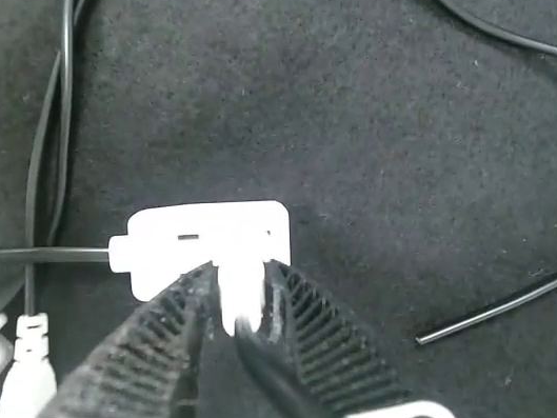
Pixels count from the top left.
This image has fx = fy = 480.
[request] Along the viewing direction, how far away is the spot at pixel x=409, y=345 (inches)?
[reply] 6.5 inches
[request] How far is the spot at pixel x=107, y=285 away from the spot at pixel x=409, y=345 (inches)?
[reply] 4.1 inches
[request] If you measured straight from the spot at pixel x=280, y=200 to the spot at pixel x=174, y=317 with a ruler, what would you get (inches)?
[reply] 2.6 inches
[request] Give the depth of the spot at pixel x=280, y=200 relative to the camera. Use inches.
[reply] 6.4 inches
